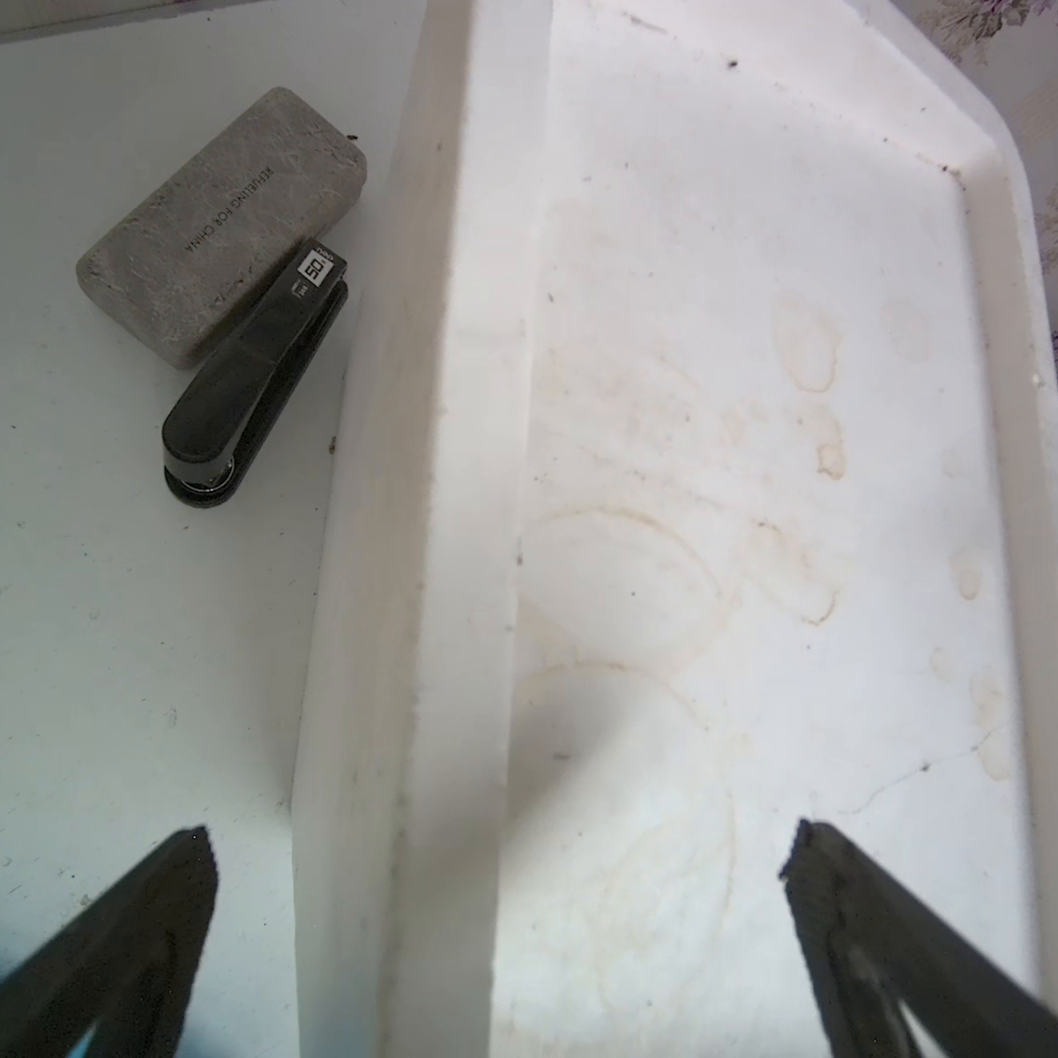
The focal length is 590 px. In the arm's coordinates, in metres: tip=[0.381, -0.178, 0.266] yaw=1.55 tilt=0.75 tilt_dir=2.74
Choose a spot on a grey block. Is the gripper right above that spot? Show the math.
Grey block: at (184, 262)
Going straight down, the gripper lands at: (485, 837)
Error right in the image ≈ -0.104 m
Error up in the image ≈ 0.219 m
Image right, in the arm's axes = (cos(yaw), sin(yaw)) = (cos(1.55), sin(1.55)) = (0.021, 1.000)
Image up, in the arm's axes = (-sin(yaw), cos(yaw)) = (-1.000, 0.021)
Move = error right × image right + error up × image up = -0.104 × (0.021, 1.000) + 0.219 × (-1.000, 0.021) = (-0.221, -0.099) m
New position = tip + move = (0.381, -0.178) + (-0.221, -0.099) = (0.160, -0.277) m
Length of the move = √((-0.221)² + (-0.099)²) = 0.242 m
Lined up (within 0.02 m)? 0.242 ≥ 0.02, so no
